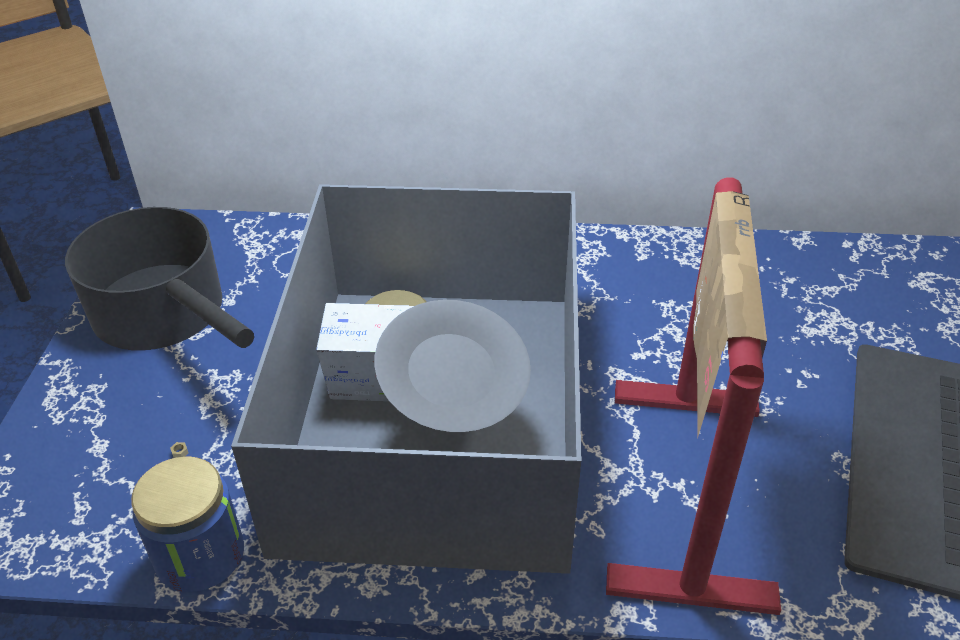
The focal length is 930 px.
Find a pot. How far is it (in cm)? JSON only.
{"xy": [146, 262], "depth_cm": 124.5}
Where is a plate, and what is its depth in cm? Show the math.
Position in the image: (452, 365)
Edges: (375, 366), (529, 366)
Size in pixels = 529 - 375 = 154 px
Physical size ≈ 15.8 cm
Depth = focal length × physical size / size in pixels = 930 × 15.8 / 154 = 95.4 cm
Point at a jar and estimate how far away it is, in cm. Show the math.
Position in the image: (187, 523)
Edges: (166, 460), (208, 587)
Size in pixels = √((208 - 166)² + (587 - 460)²) = 134 px
Physical size ≈ 12.7 cm
Depth = focal length × physical size / size in pixels = 930 × 12.7 / 134 = 88.1 cm
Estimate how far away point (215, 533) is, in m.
0.850
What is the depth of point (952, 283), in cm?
121.6
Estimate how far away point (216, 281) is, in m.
1.175
